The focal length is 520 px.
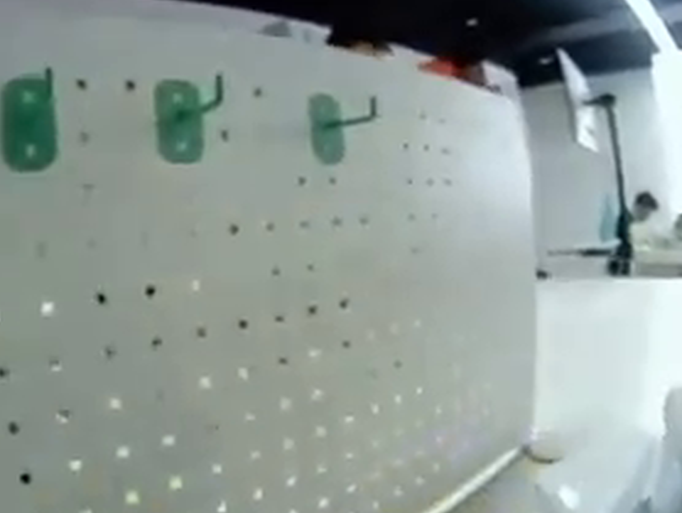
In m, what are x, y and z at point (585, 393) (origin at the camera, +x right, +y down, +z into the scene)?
(0.360, 0.183, 0.675)

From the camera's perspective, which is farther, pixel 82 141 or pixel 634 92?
pixel 634 92

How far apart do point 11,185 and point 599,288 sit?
5.598ft

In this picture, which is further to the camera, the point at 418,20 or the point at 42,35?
the point at 418,20

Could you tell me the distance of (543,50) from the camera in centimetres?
442.8

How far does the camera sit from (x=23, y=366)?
0.19 meters

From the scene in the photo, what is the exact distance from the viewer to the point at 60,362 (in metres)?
0.21

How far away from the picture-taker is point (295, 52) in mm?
307

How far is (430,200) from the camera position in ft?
1.30

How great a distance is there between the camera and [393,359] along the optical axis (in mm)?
365

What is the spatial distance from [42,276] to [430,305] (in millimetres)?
279

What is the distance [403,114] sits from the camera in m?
0.38

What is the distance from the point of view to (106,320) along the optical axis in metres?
0.22

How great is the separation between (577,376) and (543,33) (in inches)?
169.45

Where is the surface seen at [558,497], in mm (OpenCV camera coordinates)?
(80, 80, 158)

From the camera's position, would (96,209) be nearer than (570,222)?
Yes

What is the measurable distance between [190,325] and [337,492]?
0.16 meters

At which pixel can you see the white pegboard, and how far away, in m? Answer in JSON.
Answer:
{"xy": [42, 364], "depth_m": 0.200}
